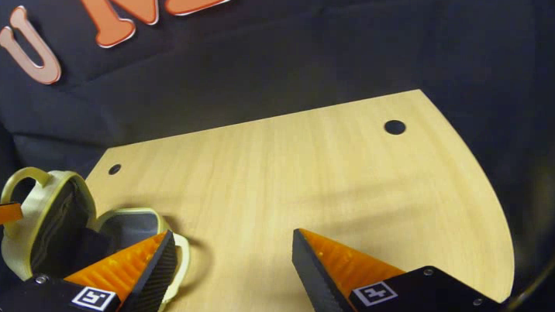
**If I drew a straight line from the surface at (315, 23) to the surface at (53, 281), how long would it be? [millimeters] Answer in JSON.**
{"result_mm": 594}

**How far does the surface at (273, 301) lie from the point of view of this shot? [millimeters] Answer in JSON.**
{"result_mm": 357}

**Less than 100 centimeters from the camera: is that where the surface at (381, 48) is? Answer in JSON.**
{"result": true}

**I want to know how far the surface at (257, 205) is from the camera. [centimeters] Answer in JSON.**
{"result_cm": 52.1}

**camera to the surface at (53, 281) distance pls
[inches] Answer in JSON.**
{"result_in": 2.3}

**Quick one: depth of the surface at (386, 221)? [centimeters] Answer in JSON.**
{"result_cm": 42.4}

